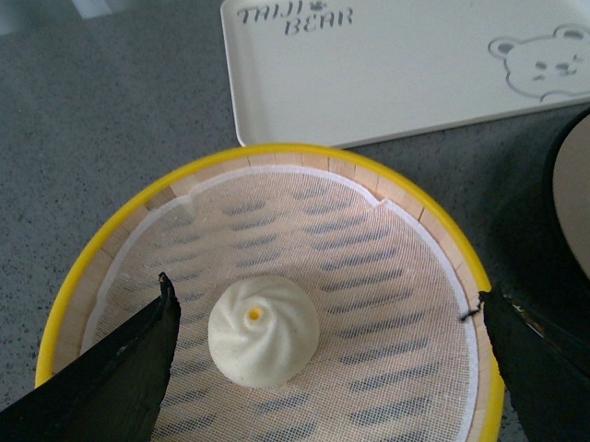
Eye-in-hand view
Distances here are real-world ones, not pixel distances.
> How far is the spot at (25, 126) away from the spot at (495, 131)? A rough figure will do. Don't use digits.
Eighteen inches
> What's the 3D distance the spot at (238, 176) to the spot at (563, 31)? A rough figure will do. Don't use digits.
Fifteen inches
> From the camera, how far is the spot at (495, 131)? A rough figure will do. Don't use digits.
Twelve inches
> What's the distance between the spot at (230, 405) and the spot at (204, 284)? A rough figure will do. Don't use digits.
Three inches
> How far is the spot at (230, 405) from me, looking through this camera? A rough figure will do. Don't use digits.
Seven inches
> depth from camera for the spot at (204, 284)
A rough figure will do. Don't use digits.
Nine inches
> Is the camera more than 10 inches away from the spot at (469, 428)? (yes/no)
No
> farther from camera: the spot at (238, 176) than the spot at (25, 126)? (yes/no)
No
